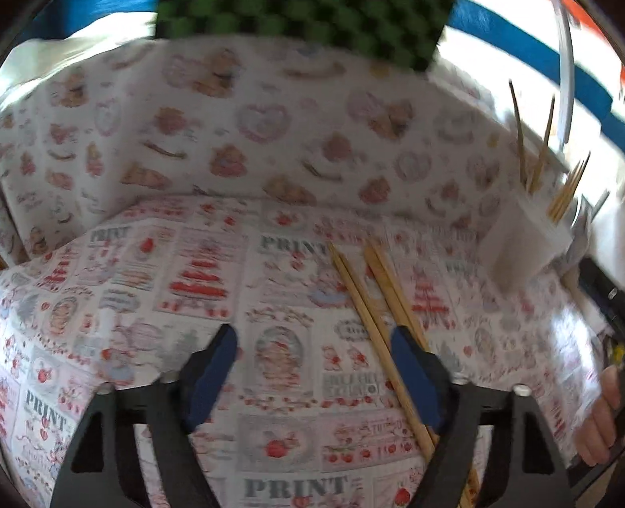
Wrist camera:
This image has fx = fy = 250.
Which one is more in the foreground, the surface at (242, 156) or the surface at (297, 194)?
The surface at (242, 156)
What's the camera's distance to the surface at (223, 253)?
17.0 centimetres
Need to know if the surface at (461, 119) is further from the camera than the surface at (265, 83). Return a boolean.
True
